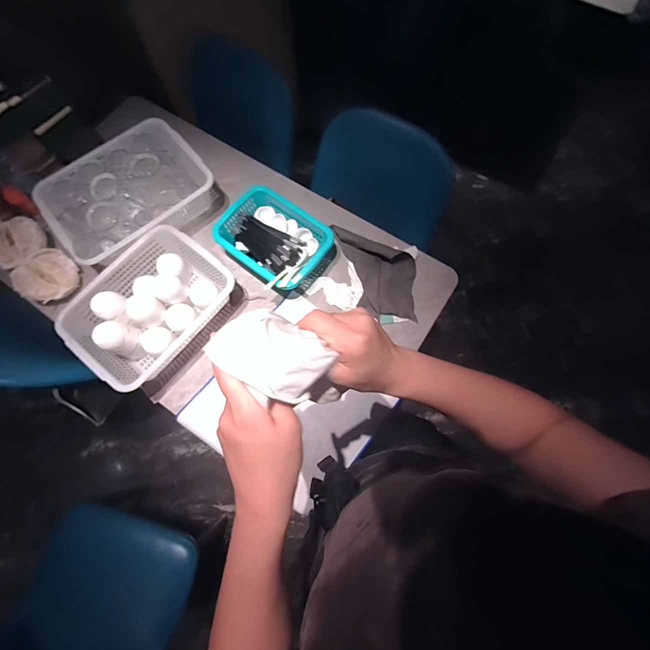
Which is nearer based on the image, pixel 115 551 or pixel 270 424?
pixel 270 424

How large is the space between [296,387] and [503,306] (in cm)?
159.1

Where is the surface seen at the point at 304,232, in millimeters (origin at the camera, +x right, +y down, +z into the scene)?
(-51, -234, 847)

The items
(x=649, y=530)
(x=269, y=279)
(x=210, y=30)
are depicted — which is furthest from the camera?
(x=210, y=30)

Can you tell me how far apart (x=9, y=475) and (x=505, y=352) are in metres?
2.271

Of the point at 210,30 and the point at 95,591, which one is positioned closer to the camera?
the point at 95,591

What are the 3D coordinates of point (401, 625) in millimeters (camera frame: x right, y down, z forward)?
(52, 207, 230)

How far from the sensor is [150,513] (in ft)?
4.535

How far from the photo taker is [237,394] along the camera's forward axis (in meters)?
0.282

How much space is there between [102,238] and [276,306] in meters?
0.472

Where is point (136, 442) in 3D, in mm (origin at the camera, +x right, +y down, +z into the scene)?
(-824, 513, 1463)

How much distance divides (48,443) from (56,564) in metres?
0.701

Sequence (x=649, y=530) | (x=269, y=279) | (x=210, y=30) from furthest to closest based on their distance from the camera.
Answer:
(x=210, y=30) > (x=269, y=279) > (x=649, y=530)

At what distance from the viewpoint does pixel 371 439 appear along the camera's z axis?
0.761m

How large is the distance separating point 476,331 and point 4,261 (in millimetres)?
1733

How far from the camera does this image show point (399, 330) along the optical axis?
0.830m

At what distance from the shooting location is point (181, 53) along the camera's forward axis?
139.8 centimetres

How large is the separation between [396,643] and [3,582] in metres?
1.927

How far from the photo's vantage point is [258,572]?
28.5 cm

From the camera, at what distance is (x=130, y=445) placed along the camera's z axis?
4.760ft

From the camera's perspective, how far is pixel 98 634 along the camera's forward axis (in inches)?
36.24

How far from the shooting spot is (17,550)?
1376 millimetres

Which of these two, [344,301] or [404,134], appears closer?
[344,301]
